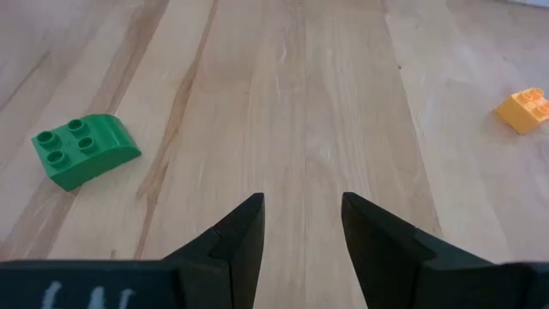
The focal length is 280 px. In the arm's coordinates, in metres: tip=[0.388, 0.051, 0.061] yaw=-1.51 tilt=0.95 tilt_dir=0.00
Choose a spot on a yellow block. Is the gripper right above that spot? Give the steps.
Yellow block: pixel (523, 111)
Where the gripper would land: (285, 246)
Offset right in the picture ≈ 0.194 m
Offset up in the picture ≈ 0.110 m
Picture right, in the arm's axes = (cos(yaw), sin(yaw)) = (cos(-1.51), sin(-1.51)) = (0.061, -0.998)
Picture up, in the arm's axes = (-sin(yaw), cos(yaw)) = (0.998, 0.061)
Move = offset right × picture right + offset up × picture up = 0.194 × (0.061, -0.998) + 0.110 × (0.998, 0.061) = (0.122, -0.187) m
Target = tip + move = (0.388, 0.051) + (0.122, -0.187) = (0.510, -0.136) m
Distance to move = √(0.122² + (-0.187)²) = 0.223 m
Lined up (within 0.02 m)? 0.223 ≥ 0.02, so no
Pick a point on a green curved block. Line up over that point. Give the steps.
Green curved block: pixel (90, 145)
Where the gripper would land: (285, 246)
Offset right in the picture ≈ -0.109 m
Offset up in the picture ≈ 0.043 m
Picture right, in the arm's axes = (cos(yaw), sin(yaw)) = (cos(-1.51), sin(-1.51)) = (0.061, -0.998)
Picture up, in the arm's axes = (-sin(yaw), cos(yaw)) = (0.998, 0.061)
Move = offset right × picture right + offset up × picture up = -0.109 × (0.061, -0.998) + 0.043 × (0.998, 0.061) = (0.036, 0.111) m
Target = tip + move = (0.388, 0.051) + (0.036, 0.111) = (0.424, 0.162) m
Distance to move = √(0.036² + 0.111²) = 0.117 m
Lined up before moving (within 0.02 m)? 0.117 ≥ 0.02, so no
